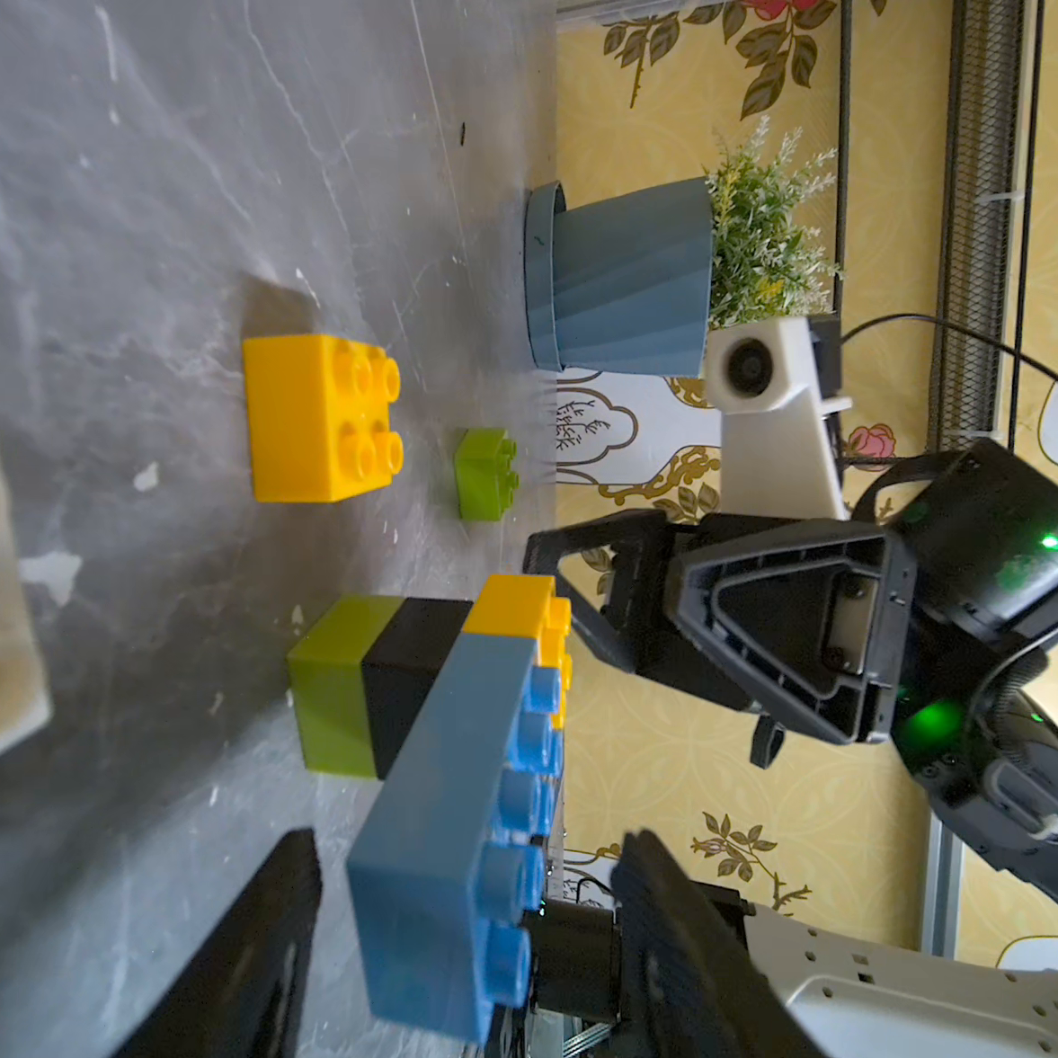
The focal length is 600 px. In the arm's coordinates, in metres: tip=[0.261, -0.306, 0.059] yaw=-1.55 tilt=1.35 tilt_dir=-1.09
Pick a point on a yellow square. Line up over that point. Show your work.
Yellow square: pixel (321, 384)
Spot straight below the gripper: (180, 826)
Error right in the image ≈ 0.018 m
Error up in the image ≈ 0.076 m
Image right, in the arm's axes = (cos(yaw), sin(yaw)) = (cos(-1.55), sin(-1.55)) = (0.021, -1.000)
Image up, in the arm's axes = (-sin(yaw), cos(yaw)) = (1.000, 0.021)
Move = error right × image right + error up × image up = 0.018 × (0.021, -1.000) + 0.076 × (1.000, 0.021) = (0.076, -0.016) m
New position = tip + move = (0.261, -0.306) + (0.076, -0.016) = (0.337, -0.322) m
Length of the move = √(0.076² + (-0.016)²) = 0.078 m
Lined up before moving (within 0.02 m)? 0.078 ≥ 0.02, so no
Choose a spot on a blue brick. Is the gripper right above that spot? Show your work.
Blue brick: pixel (447, 866)
Spot straight below the gripper: (180, 826)
Error right in the image ≈ -0.009 m, after correcting for the viewing angle (in raw pixels, the point is right of the landing spot)
Error up in the image ≈ 0.005 m, after correcting for the viewing angle (in raw pixels, the point is below the landing spot)
Image right, in the arm's axes = (cos(yaw), sin(yaw)) = (cos(-1.55), sin(-1.55)) = (0.021, -1.000)
Image up, in the arm's axes = (-sin(yaw), cos(yaw)) = (1.000, 0.021)
Move = error right × image right + error up × image up = -0.009 × (0.021, -1.000) + 0.005 × (1.000, 0.021) = (0.005, 0.009) m
New position = tip + move = (0.261, -0.306) + (0.005, 0.009) = (0.266, -0.297) m
Length of the move = √(0.005² + 0.009²) = 0.010 m
Lined up (within 0.02 m)? 0.010 < 0.02, so yes
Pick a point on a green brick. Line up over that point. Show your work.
Green brick: pixel (326, 657)
Spot straight below the gripper: (180, 826)
Error right in the image ≈ 0.036 m
Error up in the image ≈ 0.021 m
Image right, in the arm's axes = (cos(yaw), sin(yaw)) = (cos(-1.55), sin(-1.55)) = (0.021, -1.000)
Image up, in the arm's axes = (-sin(yaw), cos(yaw)) = (1.000, 0.021)
Move = error right × image right + error up × image up = 0.036 × (0.021, -1.000) + 0.021 × (1.000, 0.021) = (0.022, -0.036) m
New position = tip + move = (0.261, -0.306) + (0.022, -0.036) = (0.283, -0.342) m
Length of the move = √(0.022² + (-0.036)²) = 0.042 m
Lined up before moving (within 0.02 m)? 0.042 ≥ 0.02, so no
